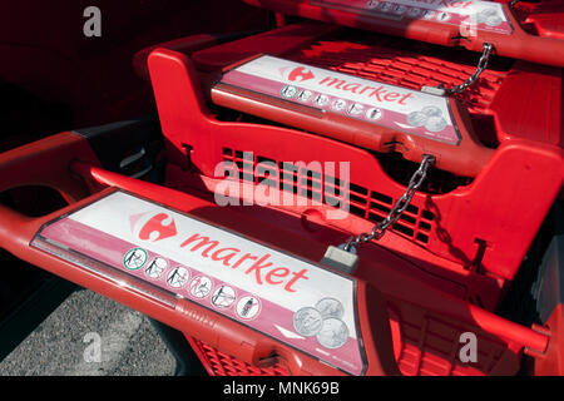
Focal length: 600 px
In camera coordinates, the metal chain located at (396, 207) has a depth of 28.9 in.
The distance separating the surface at (410, 145) and the metal chain located at (396, 207) is roughly 3.7 in.
Checking the surface at (410, 145) against the surface at (18, 102), the farther from the camera turns out to be the surface at (18, 102).
From the lens, the surface at (401, 251) is about 33.4 in away.
Along the camera's viewing axis, the surface at (5, 337) is 34.5 in out.
In the real scene, the surface at (5, 337) and the surface at (18, 102) are separated by 14.5 in, point to point.
